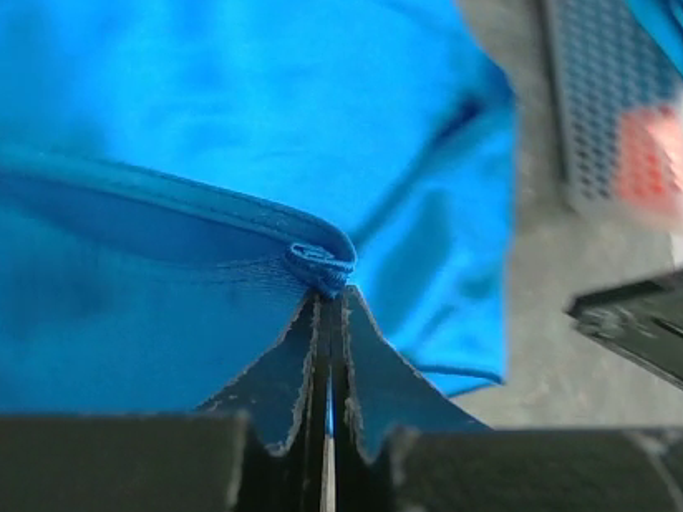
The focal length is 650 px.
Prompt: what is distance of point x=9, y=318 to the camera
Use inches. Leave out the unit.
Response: 7.4

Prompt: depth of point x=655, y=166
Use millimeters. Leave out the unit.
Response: 449

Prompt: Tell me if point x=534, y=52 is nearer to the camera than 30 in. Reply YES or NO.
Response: YES

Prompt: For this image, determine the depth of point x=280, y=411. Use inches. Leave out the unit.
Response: 3.2

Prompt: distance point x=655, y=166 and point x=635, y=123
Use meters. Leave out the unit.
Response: 0.034

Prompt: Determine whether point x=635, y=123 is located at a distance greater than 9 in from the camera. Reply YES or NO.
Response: YES

